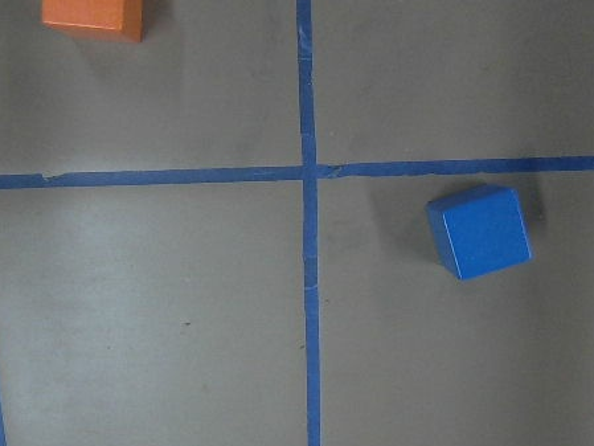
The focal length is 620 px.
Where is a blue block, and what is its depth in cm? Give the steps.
Pixel: (478, 223)
Edge pixels: (467, 189), (492, 271)
Size in pixels = √((492 − 467)² + (271 − 189)²) = 86 px
True size ≈ 5.9 cm
Depth = focal length × true size ÷ size in pixels = 620 × 5.9 ÷ 86 = 42.5 cm
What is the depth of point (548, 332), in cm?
46.0
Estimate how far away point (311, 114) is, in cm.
42.7
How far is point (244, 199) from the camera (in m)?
0.439
